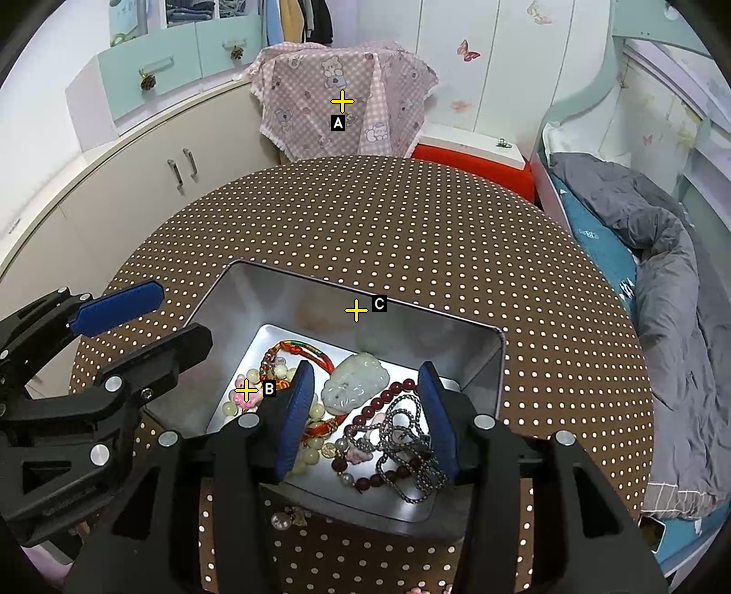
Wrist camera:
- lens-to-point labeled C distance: 141 millimeters
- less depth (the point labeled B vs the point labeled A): the point labeled B
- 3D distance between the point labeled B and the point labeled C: 82 millimeters
